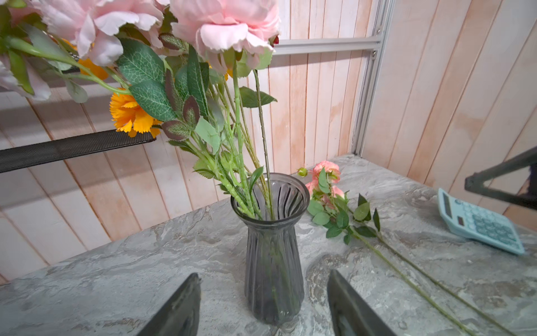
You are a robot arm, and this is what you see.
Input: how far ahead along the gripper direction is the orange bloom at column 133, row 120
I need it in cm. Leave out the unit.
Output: 12.7
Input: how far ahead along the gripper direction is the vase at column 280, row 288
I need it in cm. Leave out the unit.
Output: 9.0
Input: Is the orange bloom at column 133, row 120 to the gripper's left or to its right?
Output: left
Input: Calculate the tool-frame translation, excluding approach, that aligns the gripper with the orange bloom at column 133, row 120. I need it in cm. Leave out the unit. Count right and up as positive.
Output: [-13.0, 4.6]
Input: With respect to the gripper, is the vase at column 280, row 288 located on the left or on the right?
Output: right
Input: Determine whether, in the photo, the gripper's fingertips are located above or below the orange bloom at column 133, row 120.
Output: below
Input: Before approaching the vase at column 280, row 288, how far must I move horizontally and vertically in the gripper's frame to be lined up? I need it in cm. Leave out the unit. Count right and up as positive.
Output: [2.2, -14.7]
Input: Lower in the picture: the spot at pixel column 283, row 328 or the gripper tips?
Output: the spot at pixel column 283, row 328
